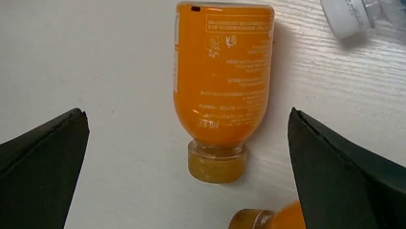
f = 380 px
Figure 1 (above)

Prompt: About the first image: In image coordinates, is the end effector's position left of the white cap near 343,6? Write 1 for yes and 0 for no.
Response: 1

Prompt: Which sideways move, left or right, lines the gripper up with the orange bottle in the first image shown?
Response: right

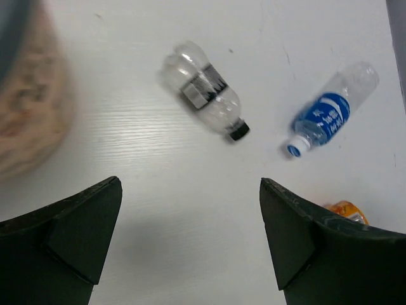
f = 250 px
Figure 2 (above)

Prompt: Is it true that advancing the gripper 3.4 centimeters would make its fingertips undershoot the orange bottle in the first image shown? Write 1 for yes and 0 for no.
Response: 1

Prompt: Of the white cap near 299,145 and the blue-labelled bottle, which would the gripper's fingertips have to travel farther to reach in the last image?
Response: blue-labelled bottle

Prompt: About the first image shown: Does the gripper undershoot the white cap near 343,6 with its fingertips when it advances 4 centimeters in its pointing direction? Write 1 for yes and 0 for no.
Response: 1

